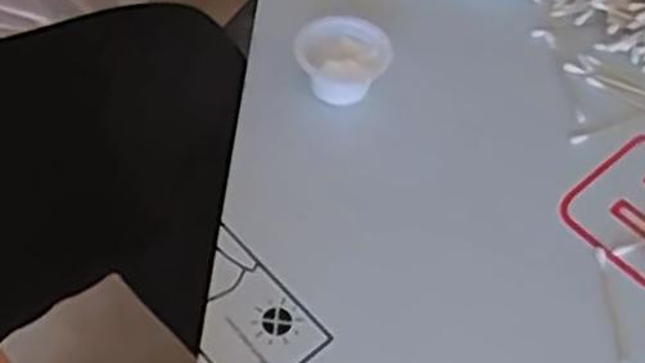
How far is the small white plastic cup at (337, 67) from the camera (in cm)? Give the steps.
Opposite edges: (294, 56), (393, 56)
Physical size ≈ 5.7 cm
Apparent size = 393 − 294 = 99 px
Focal length ≈ 900 px
Distance from the camera = focal length × physical size / apparent size = 900 × 5.7 / 99 = 51.8 cm
